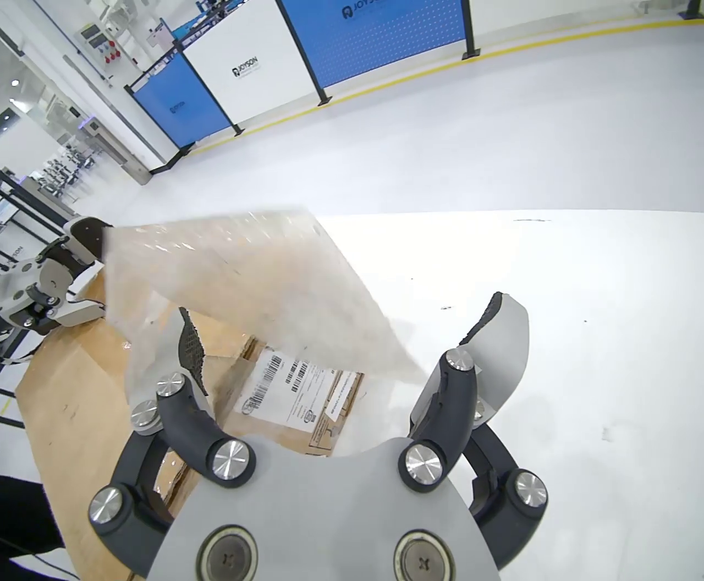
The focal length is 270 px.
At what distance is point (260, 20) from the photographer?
2.379 metres

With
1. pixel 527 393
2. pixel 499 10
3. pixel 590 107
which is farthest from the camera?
pixel 499 10

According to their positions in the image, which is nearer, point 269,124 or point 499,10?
point 499,10

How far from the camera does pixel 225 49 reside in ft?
8.952

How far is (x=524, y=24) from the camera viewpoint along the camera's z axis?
5.863 ft

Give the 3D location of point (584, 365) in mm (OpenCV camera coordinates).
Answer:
(206, 71, 206)

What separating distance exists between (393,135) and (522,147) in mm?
867

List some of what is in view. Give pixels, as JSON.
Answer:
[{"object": "lifted clear tape sheet", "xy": [236, 280]}]

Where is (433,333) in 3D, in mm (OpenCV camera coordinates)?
(99, 56, 277)

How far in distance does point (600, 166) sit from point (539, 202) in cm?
32.4

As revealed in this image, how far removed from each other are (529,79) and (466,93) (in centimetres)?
39.5

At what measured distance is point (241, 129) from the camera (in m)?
3.619

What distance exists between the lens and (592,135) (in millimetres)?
1118

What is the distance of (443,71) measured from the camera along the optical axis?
2100mm

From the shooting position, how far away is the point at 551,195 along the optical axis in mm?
1036

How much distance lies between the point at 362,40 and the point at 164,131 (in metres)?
3.344

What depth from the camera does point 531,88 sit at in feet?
4.919

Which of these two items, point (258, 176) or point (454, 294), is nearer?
point (454, 294)
